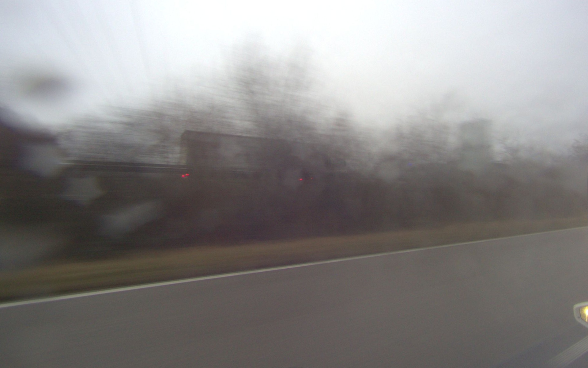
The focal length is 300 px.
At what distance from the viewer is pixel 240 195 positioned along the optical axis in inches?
408

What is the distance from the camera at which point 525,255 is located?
685 cm

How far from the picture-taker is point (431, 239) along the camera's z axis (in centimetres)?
861

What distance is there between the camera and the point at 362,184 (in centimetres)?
1387

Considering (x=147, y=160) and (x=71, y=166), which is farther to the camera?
(x=147, y=160)

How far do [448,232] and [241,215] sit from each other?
6.92 meters

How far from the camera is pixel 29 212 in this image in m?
7.73

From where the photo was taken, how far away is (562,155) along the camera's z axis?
2592 centimetres

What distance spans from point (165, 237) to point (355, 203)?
828 cm

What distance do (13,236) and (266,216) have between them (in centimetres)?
659

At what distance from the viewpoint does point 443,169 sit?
15.6 meters

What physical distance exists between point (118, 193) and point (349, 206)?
9.63 m

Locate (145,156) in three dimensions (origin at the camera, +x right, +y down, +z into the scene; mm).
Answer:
(-5349, -1013, 10724)

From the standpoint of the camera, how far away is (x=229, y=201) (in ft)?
32.7

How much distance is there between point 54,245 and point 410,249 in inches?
362

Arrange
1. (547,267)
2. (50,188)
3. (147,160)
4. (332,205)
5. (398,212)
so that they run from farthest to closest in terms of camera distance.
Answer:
(398,212), (332,205), (147,160), (50,188), (547,267)

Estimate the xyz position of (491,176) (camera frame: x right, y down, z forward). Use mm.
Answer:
(12495, -585, 19334)

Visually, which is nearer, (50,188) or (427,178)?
(50,188)

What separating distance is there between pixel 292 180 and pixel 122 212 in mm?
5585

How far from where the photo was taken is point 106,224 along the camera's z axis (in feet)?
27.5

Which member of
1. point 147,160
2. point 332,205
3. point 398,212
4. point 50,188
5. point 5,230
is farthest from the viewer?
point 398,212

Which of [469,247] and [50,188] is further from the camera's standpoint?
[50,188]

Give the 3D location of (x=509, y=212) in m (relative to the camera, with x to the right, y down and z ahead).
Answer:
(13.46, 1.57, 19.01)
